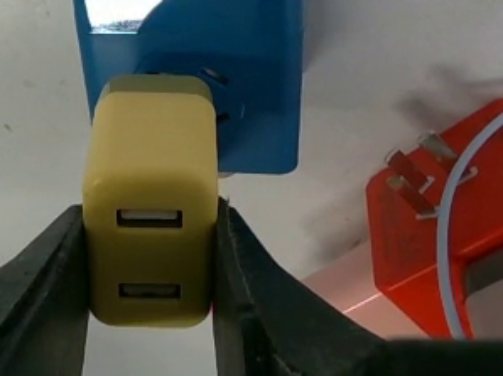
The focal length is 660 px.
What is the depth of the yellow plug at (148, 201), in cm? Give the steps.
Physical size ≈ 2.6 cm
Opposite edges: (83, 201), (216, 201)
Size in pixels = 216 − 83 = 133 px
Distance = focal length × physical size / size in pixels = 660 × 2.6 / 133 = 12.9 cm
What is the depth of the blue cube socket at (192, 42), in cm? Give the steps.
Physical size ≈ 5.7 cm
Opposite edges: (80, 42), (301, 42)
Size in pixels = 301 − 80 = 221 px
Distance = focal length × physical size / size in pixels = 660 × 5.7 / 221 = 17.0 cm
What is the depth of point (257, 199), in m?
0.267
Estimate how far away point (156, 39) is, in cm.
16.9
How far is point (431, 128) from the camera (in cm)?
23.6
